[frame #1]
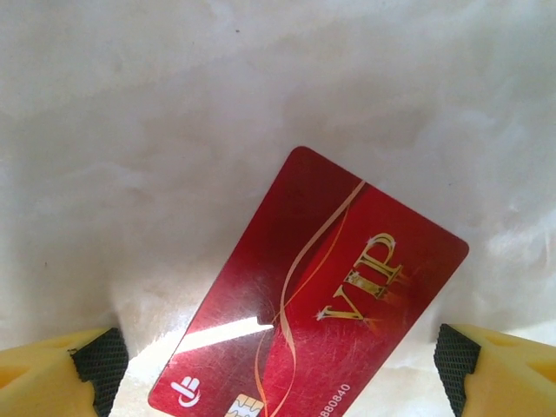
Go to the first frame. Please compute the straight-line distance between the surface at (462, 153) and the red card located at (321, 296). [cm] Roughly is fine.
5 cm
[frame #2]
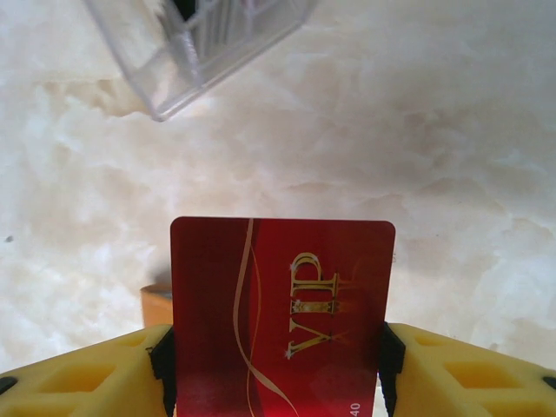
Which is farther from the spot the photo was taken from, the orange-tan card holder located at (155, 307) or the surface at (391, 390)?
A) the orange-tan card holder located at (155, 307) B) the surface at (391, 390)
A
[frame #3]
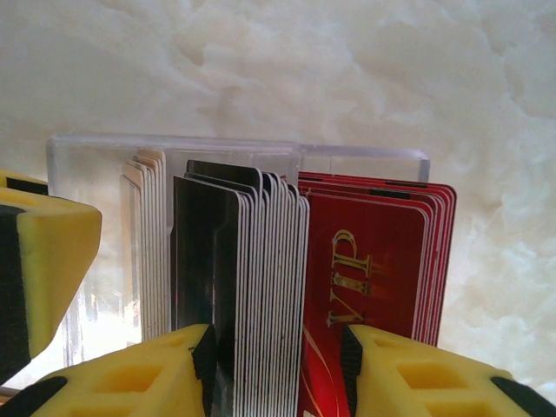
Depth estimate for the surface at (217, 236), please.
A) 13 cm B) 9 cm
B
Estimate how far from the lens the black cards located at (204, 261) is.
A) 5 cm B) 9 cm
B
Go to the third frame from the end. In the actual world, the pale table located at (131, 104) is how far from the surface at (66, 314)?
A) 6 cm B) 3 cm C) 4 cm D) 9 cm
A
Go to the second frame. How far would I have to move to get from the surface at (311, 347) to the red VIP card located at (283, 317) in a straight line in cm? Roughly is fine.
1 cm
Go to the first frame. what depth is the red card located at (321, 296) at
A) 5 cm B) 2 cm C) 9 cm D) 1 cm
C
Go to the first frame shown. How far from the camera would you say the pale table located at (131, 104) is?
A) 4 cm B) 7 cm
B
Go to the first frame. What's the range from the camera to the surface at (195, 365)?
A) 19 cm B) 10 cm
B
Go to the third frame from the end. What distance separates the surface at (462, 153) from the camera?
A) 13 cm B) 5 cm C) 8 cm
C
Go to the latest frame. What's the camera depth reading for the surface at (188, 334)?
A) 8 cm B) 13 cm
A
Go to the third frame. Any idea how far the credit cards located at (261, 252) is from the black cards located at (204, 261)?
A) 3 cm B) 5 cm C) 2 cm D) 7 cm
C
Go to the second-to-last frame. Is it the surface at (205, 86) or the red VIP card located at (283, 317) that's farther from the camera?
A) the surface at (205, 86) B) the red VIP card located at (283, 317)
A
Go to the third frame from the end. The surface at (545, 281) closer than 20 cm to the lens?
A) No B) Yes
B
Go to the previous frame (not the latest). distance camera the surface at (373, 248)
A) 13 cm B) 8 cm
B
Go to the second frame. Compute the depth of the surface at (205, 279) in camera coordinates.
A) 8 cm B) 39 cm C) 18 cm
A
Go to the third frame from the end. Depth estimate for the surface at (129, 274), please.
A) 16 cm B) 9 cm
B
